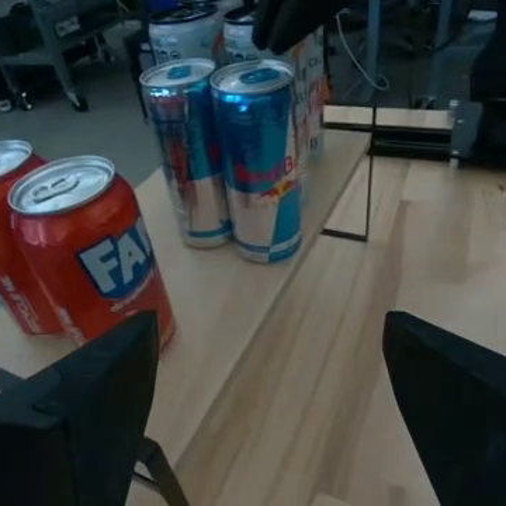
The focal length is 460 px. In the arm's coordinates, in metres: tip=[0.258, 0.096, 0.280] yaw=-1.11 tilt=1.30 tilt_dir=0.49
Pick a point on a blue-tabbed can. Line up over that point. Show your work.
Blue-tabbed can: at (174, 82)
Going straight down, the gripper lands: below the picture
Gap right in the picture: about -0.052 m
Gap up in the picture: about 0.221 m
Picture right, in the arm's axes = (cos(yaw), sin(yaw)) = (cos(-1.11), sin(-1.11)) = (0.445, -0.896)
Picture up, in the arm's axes = (-sin(yaw), cos(yaw)) = (0.896, 0.445)
Move = gap right * picture right + gap up * picture up = -0.052 * (0.445, -0.896) + 0.221 * (0.896, 0.445) = (0.175, 0.145) m
Goal = tip + move = (0.258, 0.096) + (0.175, 0.145) = (0.433, 0.241) m
Length of the move = sqrt(0.175^2 + 0.145^2) = 0.227 m
Lined up before the move (within 0.02 m)? 0.227 >= 0.02, so no
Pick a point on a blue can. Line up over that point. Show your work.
Blue can: at (253, 92)
Going straight down, the gripper lands: below the picture
Gap right in the picture: about -0.003 m
Gap up in the picture: about 0.187 m
Picture right, in the arm's axes = (cos(yaw), sin(yaw)) = (cos(-1.11), sin(-1.11)) = (0.445, -0.896)
Picture up, in the arm's axes = (-sin(yaw), cos(yaw)) = (0.896, 0.445)
Move = gap right * picture right + gap up * picture up = -0.003 * (0.445, -0.896) + 0.187 * (0.896, 0.445) = (0.166, 0.086) m
Goal = tip + move = (0.258, 0.096) + (0.166, 0.086) = (0.424, 0.182) m
Length of the move = sqrt(0.166^2 + 0.086^2) = 0.187 m
Lined up before the move (within 0.02 m)? 0.187 >= 0.02, so no
